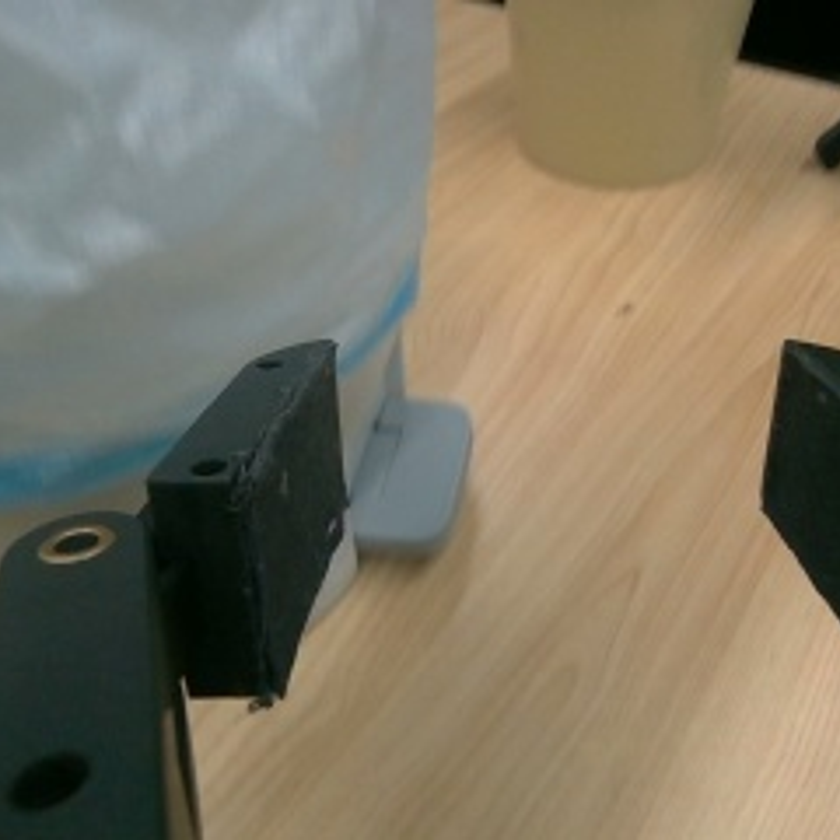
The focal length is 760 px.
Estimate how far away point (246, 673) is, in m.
0.082
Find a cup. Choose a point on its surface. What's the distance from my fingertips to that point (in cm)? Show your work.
Where the fingertips would meet: pixel (537, 387), depth ≈ 10.8 cm
Cup: pixel (621, 61), depth ≈ 42.7 cm
Forward = object depth − fingertip depth = 42.7 − 10.8 = 31.9 cm
Right of the fingertips ≈ 6.1 cm
Down from the fingertips ≈ -19.8 cm
Straight-line distance = √(forward² + right² + down²) = √(31.9² + 6.1² + (-19.8)²) = 38.0 cm
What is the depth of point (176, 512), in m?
0.076
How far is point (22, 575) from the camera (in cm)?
7.0
